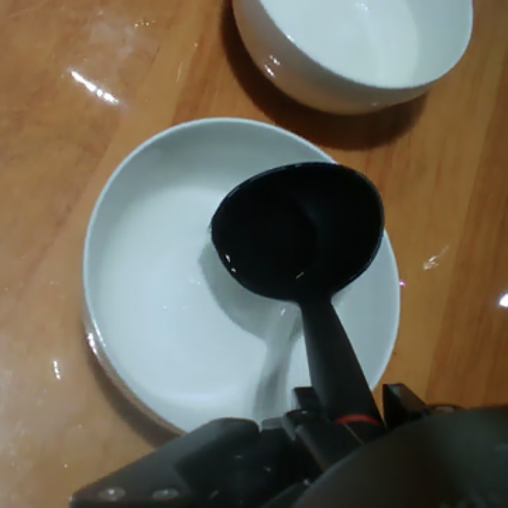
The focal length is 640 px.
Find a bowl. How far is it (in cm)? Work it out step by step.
Location: (353, 55)
Edges: (251, 57), (460, 57)
Apparent size = 460 - 251 = 209 px
Physical size ≈ 15.0 cm
Distance from the camera = focal length * physical size / apparent size = 640 * 15.0 / 209 = 45.9 cm
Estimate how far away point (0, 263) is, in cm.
37.9
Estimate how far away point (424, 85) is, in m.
0.431
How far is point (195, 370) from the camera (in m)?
0.385
